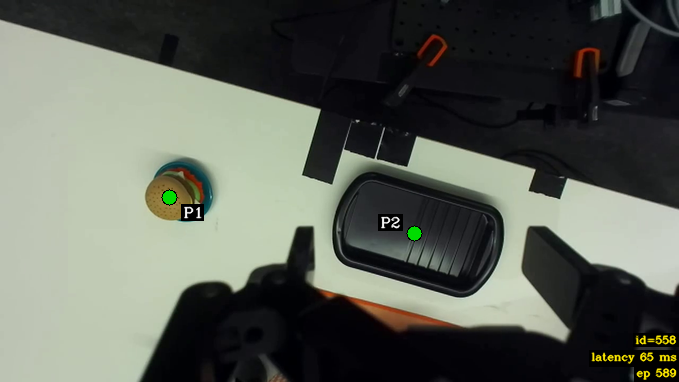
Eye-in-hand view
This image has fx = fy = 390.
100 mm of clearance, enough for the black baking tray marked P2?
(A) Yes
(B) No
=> (B) No
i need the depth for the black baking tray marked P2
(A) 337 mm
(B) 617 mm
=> (B) 617 mm
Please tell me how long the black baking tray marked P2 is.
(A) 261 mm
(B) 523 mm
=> (A) 261 mm
